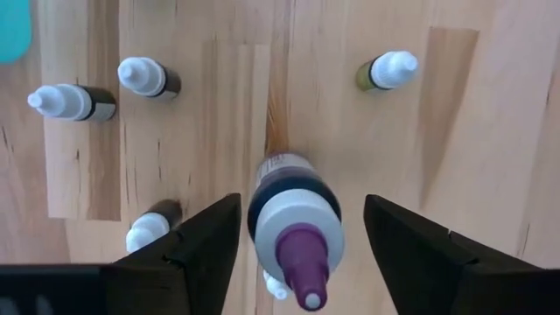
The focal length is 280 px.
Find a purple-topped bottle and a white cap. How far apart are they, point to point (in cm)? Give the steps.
Purple-topped bottle: pixel (294, 224), depth ≈ 8.0 cm
White cap: pixel (395, 66), depth ≈ 13.0 cm
Difference in the image plane ≈ 7.9 cm
Depth difference = 13.0 − 8.0 = 5.0 cm
Distance = √(difference in the image plane² + depth difference²) = √(7.9² + 5.0²) = 9.3 cm
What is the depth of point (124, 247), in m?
0.179
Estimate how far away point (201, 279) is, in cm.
6.7
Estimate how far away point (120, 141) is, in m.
0.170
